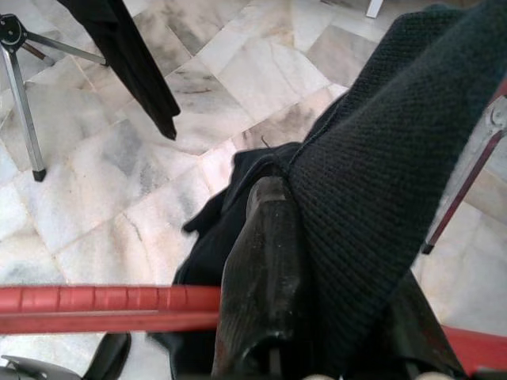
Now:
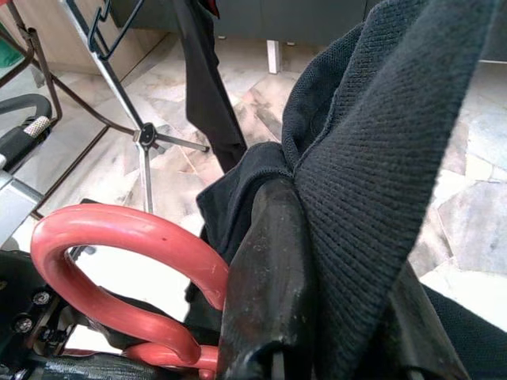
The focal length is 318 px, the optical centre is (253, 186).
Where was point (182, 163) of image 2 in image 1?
[78, 78]
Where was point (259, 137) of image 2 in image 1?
[171, 50]
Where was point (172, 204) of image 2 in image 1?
[66, 127]
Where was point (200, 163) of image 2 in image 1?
[100, 79]
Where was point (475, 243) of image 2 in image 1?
hidden
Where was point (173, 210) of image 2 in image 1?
[67, 133]
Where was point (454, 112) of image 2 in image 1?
on the gripper
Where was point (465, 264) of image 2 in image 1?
hidden
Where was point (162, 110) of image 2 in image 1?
[48, 11]
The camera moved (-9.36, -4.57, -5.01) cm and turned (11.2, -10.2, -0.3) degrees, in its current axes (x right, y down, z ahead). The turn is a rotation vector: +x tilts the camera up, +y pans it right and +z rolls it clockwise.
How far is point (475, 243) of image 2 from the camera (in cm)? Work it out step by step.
Match in image 1: hidden, so can't triangulate
Depth ≈ 84.3 cm
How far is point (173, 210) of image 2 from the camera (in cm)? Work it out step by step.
Match in image 1: (67, 133)
Lens distortion: small
Corrected for the turn = (67, 133) rotated by (-11.2, 10.2, 0.3) degrees = (138, 197)
Shift in x = 138 - 173 = -35 px
Pixels from centre = 138 - 253 = -115 px
Depth = (focal length * move right - pixels from centre * move ahead) / shift = (318 * (-9.36) - (-115) * (-5.01)) / (-35) = (-2976.48 - 576.15) / (-35) = -3552.63 / (-35) = 101.5 cm
